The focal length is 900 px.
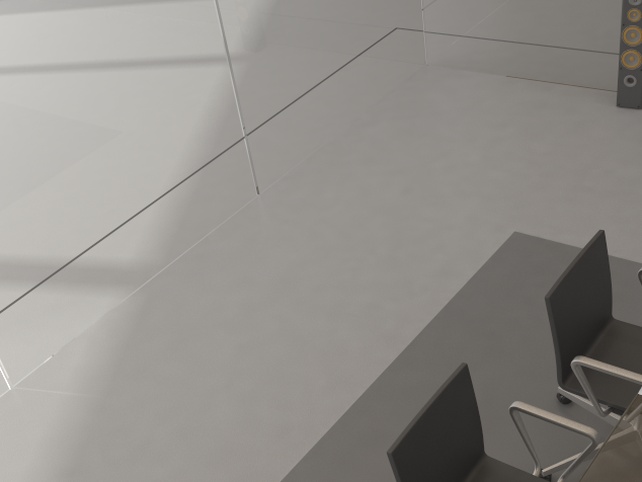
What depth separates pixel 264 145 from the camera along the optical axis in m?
5.29

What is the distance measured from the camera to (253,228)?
5.07 meters

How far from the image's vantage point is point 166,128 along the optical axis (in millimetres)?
4626

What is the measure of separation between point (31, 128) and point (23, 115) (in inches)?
2.7

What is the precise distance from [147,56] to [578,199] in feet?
7.65

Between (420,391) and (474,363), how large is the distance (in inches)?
11.0

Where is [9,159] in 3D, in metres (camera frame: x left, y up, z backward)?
(1.38, 0.36, -3.91)

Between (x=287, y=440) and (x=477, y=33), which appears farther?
(x=477, y=33)

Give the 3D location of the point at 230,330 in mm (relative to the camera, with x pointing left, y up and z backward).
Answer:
(441, -436, -4335)

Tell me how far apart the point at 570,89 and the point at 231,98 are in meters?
2.24

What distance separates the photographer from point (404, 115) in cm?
590

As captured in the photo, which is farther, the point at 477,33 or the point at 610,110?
the point at 477,33

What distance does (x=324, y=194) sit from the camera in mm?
5247

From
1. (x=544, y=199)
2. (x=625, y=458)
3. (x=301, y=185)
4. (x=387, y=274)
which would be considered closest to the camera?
(x=625, y=458)

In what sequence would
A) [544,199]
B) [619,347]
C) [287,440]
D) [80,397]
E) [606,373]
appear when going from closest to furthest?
1. [606,373]
2. [619,347]
3. [287,440]
4. [80,397]
5. [544,199]

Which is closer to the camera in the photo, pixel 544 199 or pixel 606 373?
pixel 606 373

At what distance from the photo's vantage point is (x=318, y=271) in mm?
4630

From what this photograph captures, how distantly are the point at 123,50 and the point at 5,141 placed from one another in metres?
0.76

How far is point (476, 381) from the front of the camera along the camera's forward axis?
3810 mm

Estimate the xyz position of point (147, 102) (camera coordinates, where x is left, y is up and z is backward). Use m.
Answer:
(0.87, 0.69, -4.48)

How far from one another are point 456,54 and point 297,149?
57.9 inches

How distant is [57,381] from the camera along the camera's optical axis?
420 cm

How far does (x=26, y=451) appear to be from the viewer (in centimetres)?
383
